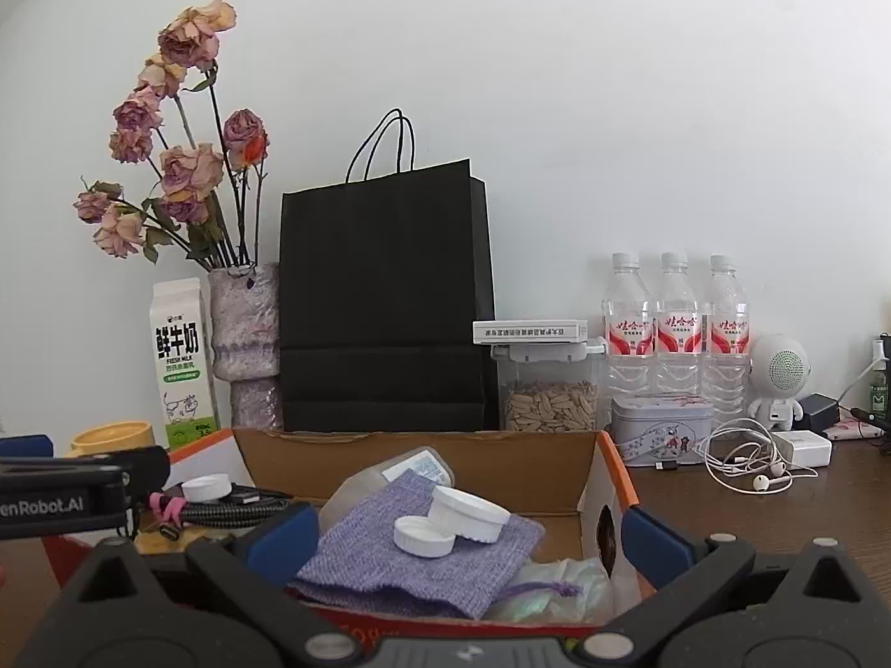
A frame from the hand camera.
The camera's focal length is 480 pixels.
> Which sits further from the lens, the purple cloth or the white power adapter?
the white power adapter
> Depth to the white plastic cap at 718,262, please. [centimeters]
50.5 centimeters
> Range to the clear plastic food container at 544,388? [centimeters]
49.3 centimeters
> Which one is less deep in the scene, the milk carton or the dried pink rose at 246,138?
the dried pink rose
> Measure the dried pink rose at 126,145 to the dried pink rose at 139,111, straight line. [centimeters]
11.3 centimeters
